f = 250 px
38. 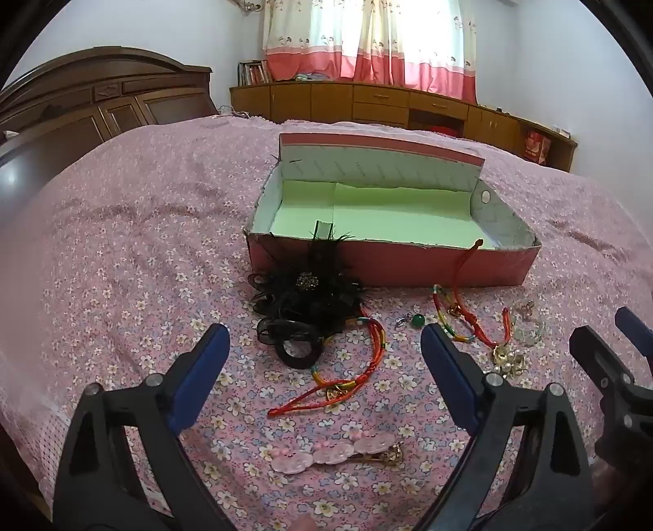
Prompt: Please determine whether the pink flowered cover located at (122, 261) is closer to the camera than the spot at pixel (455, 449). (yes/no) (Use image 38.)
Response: No

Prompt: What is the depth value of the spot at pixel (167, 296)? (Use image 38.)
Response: About 18.3 cm

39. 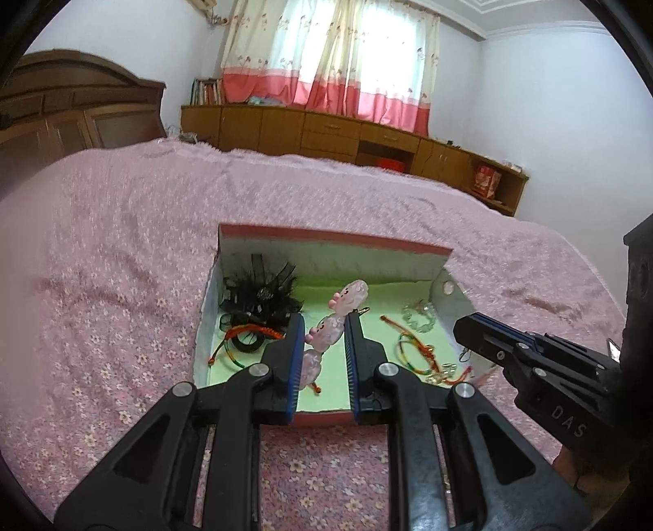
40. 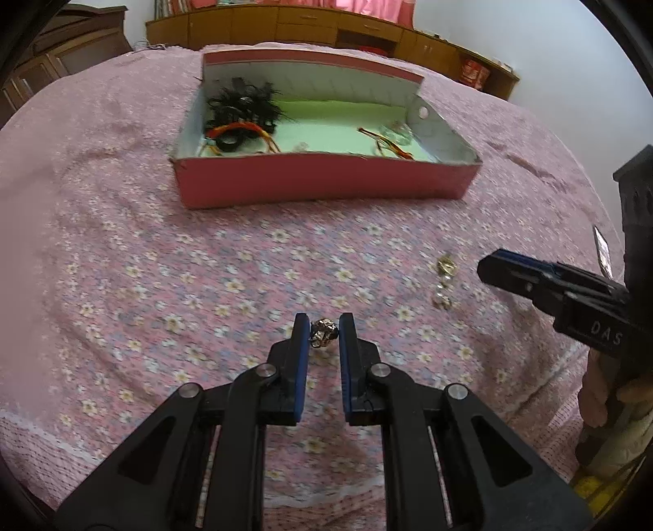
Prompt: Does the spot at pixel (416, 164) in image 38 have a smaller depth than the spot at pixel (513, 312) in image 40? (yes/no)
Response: No

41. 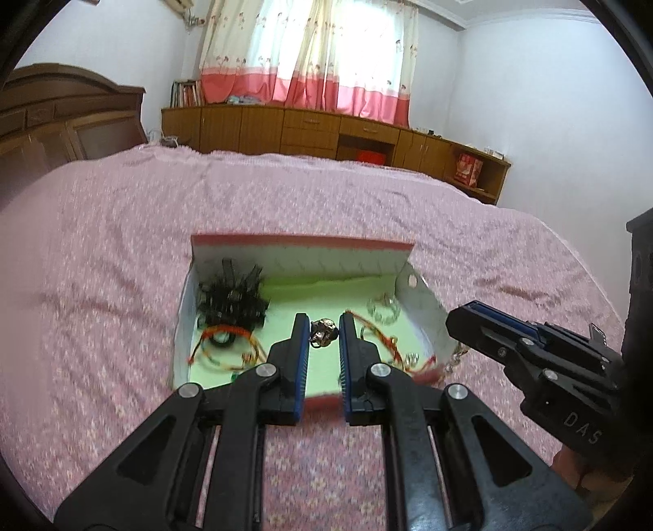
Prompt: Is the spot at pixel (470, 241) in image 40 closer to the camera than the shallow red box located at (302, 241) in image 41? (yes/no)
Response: Yes

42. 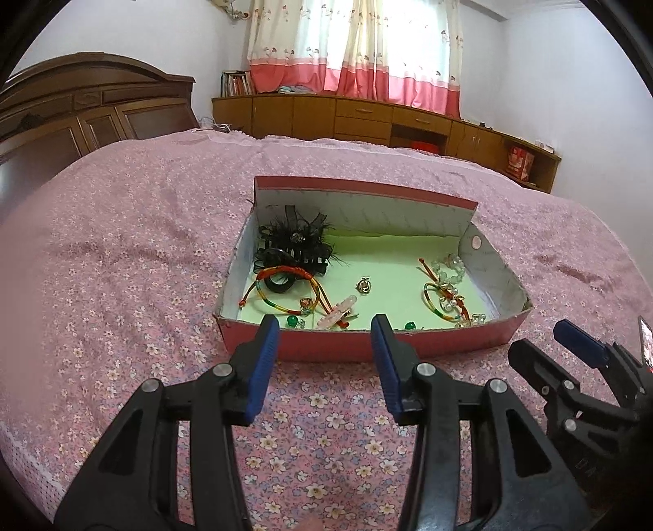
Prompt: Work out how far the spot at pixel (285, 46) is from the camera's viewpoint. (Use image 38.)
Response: About 176.8 cm

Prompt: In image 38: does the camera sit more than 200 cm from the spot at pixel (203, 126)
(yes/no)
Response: No

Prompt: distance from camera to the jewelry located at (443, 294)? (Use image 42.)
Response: About 25.2 cm

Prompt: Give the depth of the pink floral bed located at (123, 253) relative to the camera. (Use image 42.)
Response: About 25.7 cm

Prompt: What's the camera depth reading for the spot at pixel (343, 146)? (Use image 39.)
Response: About 211.8 cm

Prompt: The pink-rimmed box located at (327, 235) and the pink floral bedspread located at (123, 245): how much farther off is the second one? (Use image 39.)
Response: About 4.4 cm

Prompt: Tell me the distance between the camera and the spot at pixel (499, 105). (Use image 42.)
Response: About 196.8 cm

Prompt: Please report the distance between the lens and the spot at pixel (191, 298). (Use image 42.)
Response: About 21.8 cm

